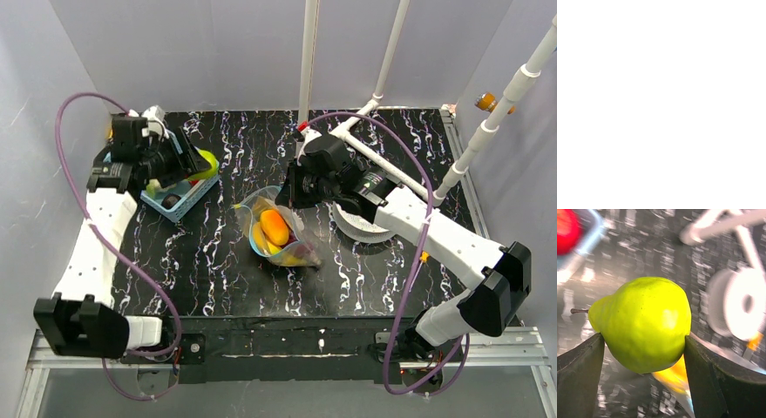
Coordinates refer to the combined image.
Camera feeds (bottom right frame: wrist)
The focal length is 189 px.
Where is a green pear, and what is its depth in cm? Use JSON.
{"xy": [643, 322], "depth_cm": 11.4}
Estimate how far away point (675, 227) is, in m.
0.454
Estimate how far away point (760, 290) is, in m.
0.550
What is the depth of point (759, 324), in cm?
56.2
